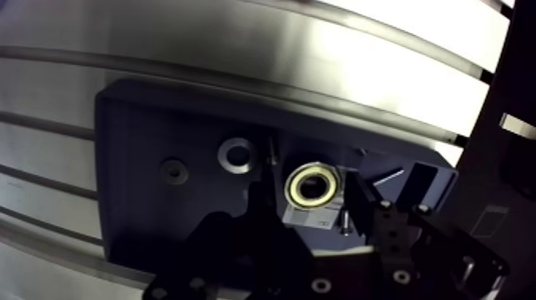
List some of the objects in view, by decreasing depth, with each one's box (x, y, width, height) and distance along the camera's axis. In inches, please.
dark blue tray: [96, 81, 360, 191], 7.9 in
silver metal ring: [160, 159, 29, 26], 7.2 in
yellow ring bearing: [285, 162, 55, 47], 7.0 in
metal bolt: [268, 137, 11, 29], 6.8 in
silver metal ring: [218, 137, 39, 37], 6.7 in

